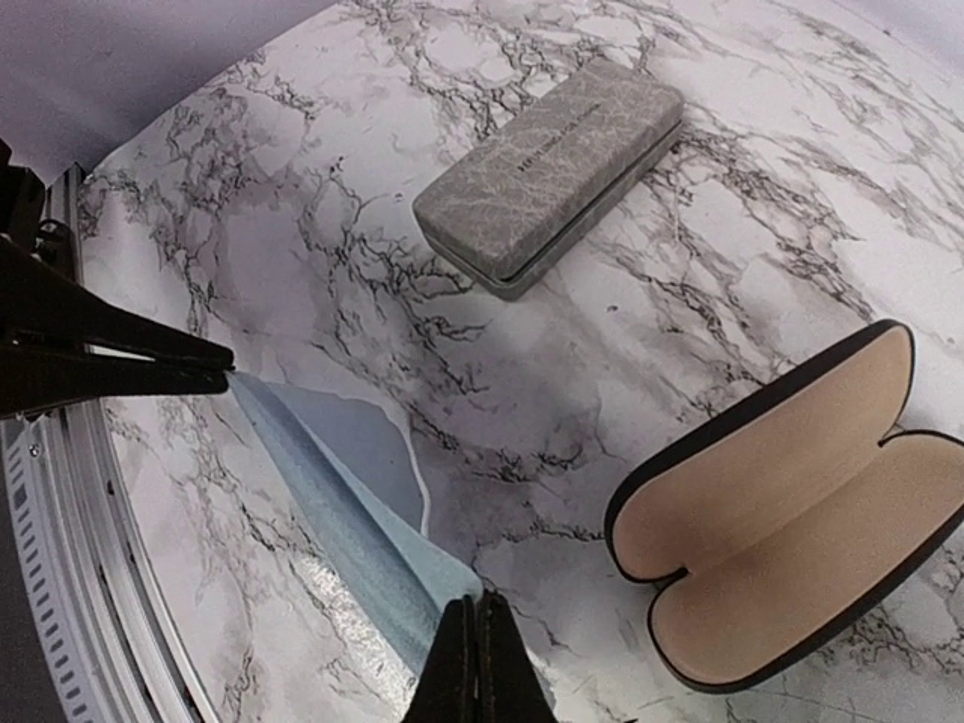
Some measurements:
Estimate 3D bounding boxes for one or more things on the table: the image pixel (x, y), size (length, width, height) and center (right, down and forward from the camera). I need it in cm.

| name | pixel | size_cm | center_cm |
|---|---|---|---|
| gray glasses case | [511, 207] | [15.8, 6.7, 4.0] | [4.2, -10.0, 26.2] |

